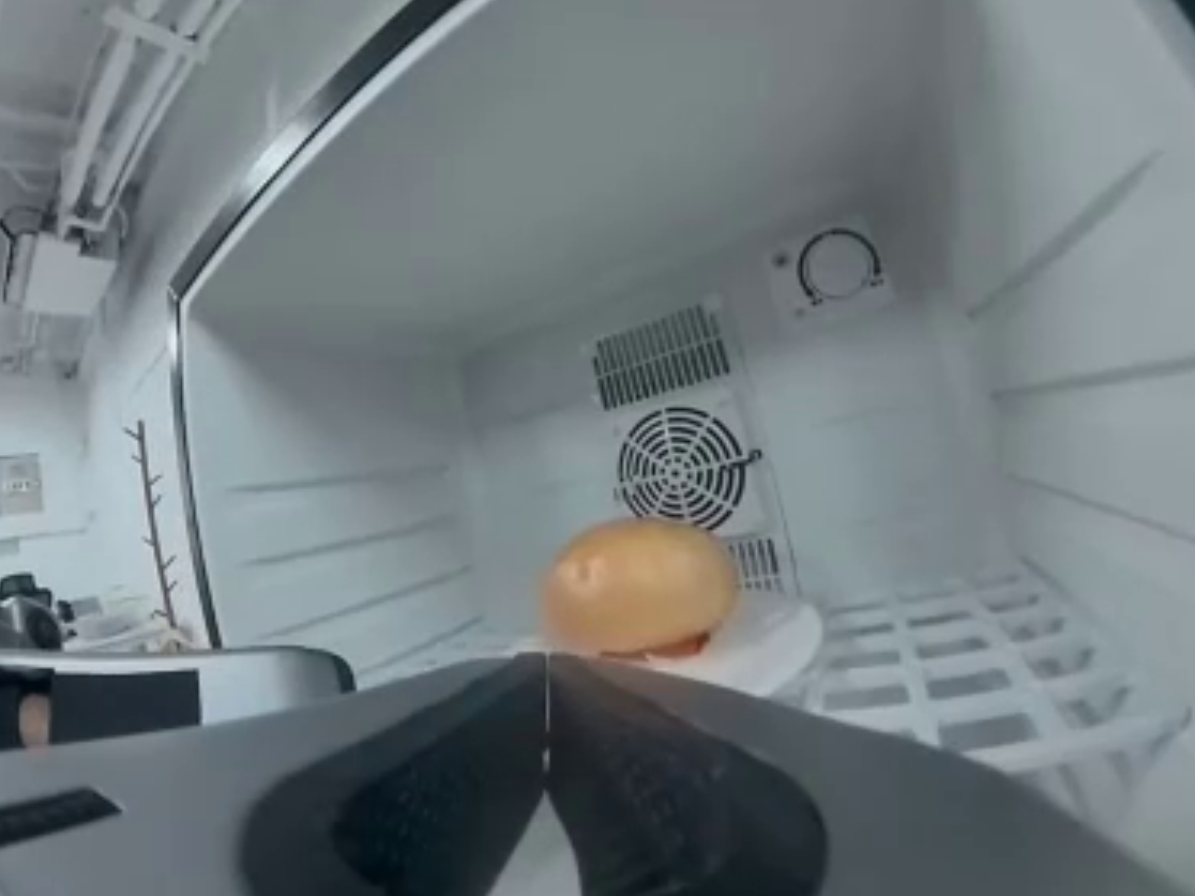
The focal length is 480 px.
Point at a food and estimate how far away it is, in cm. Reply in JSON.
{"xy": [634, 586], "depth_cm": 19.3}
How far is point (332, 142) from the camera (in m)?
0.155
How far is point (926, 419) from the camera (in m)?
0.223
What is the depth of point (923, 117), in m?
0.156
